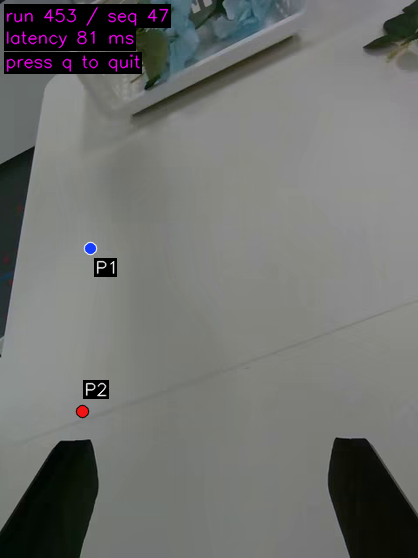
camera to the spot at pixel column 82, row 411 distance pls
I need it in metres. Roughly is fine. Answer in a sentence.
It's about 0.33 m away.
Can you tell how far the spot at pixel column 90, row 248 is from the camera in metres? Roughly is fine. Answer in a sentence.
The spot at pixel column 90, row 248 sits about 0.45 m away.
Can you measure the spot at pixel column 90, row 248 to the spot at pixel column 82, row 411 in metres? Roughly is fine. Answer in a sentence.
I get 0.21 m.
